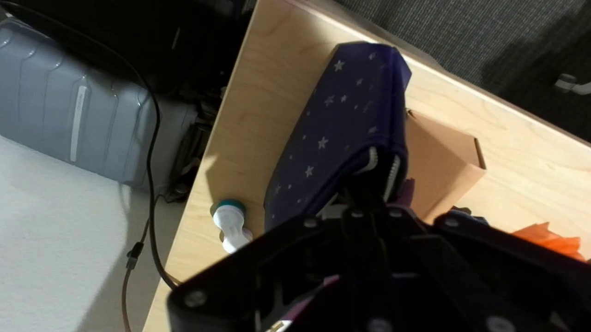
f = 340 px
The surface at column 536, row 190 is 0.000 m above the table.
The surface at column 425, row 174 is 0.052 m above the table.
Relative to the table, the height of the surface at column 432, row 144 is 0.042 m.
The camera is 0.249 m above the table.
